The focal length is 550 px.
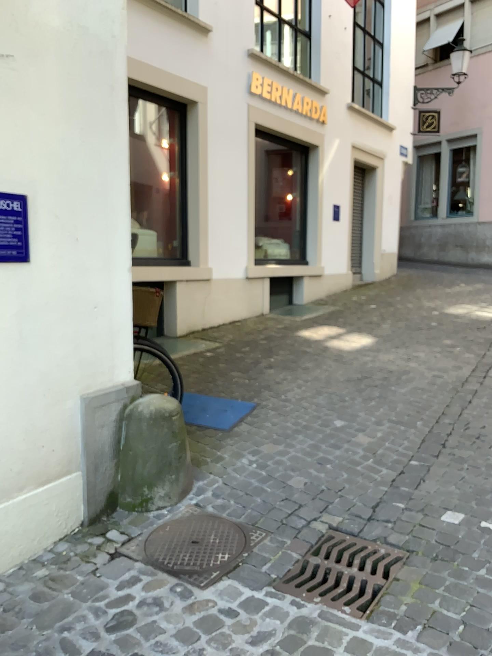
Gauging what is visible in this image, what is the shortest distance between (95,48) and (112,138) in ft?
1.31

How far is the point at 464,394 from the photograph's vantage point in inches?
174

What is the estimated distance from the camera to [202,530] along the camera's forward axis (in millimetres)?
2641

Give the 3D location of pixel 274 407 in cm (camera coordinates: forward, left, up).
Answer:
(417, -21, -62)

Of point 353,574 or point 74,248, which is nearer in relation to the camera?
point 353,574

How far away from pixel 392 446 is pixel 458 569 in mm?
1250

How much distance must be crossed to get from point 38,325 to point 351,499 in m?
1.78

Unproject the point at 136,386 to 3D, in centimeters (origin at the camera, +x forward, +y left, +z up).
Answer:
(299, 60, -33)

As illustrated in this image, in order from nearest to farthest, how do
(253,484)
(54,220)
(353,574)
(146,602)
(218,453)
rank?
(146,602) → (353,574) → (54,220) → (253,484) → (218,453)

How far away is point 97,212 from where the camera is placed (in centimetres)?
267

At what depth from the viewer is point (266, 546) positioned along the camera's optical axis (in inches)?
98.8

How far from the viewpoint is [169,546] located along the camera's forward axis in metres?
2.52

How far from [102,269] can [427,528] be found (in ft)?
6.54

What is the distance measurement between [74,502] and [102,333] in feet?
2.71

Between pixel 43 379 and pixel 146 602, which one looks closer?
pixel 146 602

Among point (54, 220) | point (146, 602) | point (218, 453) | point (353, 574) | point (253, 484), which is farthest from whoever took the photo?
point (218, 453)

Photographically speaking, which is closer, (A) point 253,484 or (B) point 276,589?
(B) point 276,589

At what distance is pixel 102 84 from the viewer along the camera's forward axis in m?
2.60

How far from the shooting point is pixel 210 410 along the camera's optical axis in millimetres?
4062

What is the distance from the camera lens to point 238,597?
2158mm

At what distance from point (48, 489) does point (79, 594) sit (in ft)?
1.69

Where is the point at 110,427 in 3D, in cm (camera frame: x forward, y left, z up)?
(279, 69, -52)

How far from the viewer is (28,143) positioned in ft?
7.53
